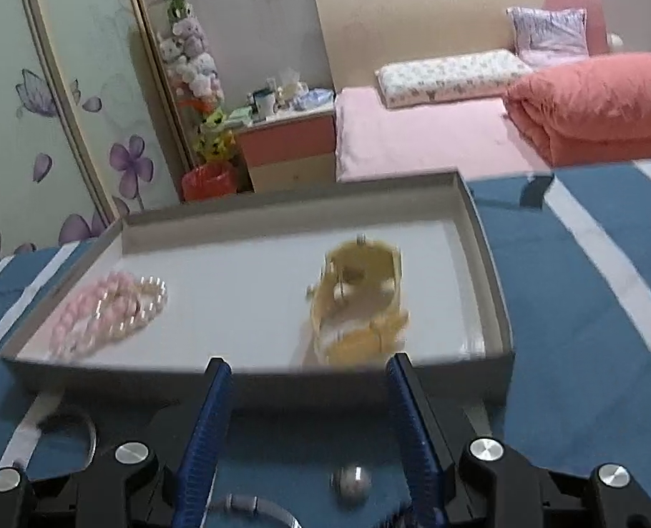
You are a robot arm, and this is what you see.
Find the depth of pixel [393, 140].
Roughly 1412 mm from the viewpoint.
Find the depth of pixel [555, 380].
Roughly 198 mm from the viewpoint.
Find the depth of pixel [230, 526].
Roughly 168 mm from the viewpoint.
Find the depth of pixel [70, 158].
Roughly 1391 mm from the viewpoint.
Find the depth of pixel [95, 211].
Roughly 1524 mm from the viewpoint.
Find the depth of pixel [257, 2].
Roughly 1895 mm from the viewpoint.
